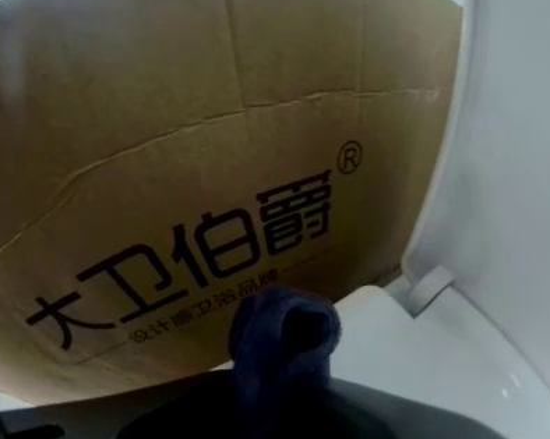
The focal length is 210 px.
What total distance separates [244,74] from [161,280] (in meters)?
0.188

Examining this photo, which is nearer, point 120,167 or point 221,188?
point 120,167

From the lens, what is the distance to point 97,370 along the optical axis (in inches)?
7.11

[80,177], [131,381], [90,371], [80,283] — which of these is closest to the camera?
[80,177]

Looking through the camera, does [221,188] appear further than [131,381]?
No

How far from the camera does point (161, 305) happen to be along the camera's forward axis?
0.633 feet

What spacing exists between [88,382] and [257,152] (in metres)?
0.381

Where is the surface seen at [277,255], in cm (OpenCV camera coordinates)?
(0.3, 4.1, 23.8)

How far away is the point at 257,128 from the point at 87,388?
1.364ft

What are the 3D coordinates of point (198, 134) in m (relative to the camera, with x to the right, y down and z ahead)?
(-0.053, -0.063, 0.147)

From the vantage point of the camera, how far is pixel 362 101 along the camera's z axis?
0.194 m

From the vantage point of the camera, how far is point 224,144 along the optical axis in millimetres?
159

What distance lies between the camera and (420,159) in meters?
0.280

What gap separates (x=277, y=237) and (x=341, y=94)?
0.151 m

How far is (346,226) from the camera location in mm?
270

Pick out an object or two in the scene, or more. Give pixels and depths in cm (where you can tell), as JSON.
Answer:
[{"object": "cloth", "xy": [285, 329]}, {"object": "printed cardboard box", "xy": [159, 183], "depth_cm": 14.8}]

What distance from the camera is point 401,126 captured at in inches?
9.13

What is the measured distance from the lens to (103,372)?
7.41 inches
